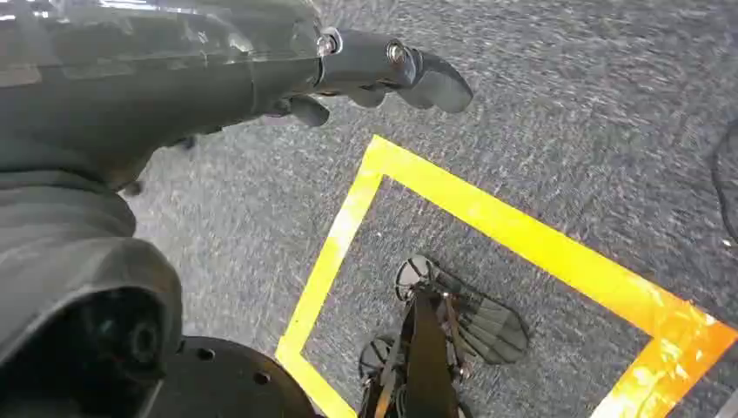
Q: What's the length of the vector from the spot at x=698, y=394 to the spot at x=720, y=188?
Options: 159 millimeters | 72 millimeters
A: 159 millimeters
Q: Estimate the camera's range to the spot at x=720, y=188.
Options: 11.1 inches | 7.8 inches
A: 11.1 inches
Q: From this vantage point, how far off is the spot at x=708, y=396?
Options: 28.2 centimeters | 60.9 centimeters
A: 28.2 centimeters
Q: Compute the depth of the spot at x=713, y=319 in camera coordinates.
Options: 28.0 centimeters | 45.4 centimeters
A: 28.0 centimeters
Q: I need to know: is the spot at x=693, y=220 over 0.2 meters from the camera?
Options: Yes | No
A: Yes
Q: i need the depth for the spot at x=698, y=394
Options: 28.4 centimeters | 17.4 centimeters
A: 28.4 centimeters
